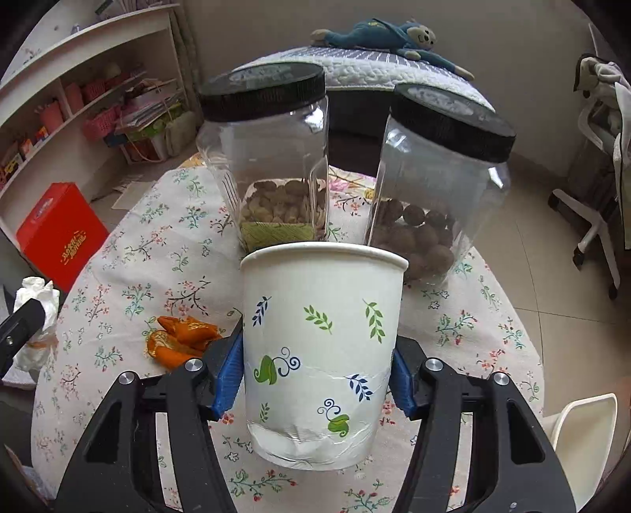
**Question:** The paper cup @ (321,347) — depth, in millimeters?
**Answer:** 74 millimeters

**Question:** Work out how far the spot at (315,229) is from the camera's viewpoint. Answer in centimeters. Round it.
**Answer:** 22 centimeters

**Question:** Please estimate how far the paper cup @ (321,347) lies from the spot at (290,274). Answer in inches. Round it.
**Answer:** 1 inch

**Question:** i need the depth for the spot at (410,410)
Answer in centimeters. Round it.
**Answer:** 6 centimeters

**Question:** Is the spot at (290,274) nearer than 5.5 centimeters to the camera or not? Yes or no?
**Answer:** no

